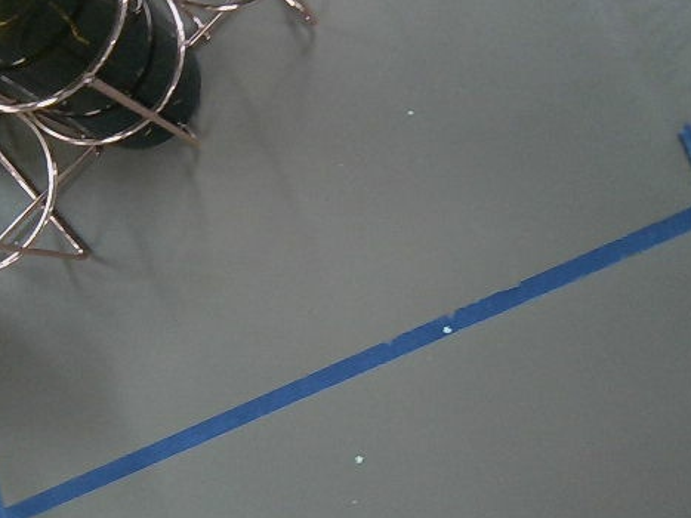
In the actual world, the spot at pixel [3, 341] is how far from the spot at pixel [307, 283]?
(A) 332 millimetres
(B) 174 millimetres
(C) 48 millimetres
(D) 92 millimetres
(B)
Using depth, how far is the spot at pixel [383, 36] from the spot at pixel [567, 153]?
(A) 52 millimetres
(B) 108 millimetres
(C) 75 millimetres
(B)
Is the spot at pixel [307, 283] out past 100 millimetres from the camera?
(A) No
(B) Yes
(B)
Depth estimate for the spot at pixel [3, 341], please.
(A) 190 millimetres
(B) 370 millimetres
(B)
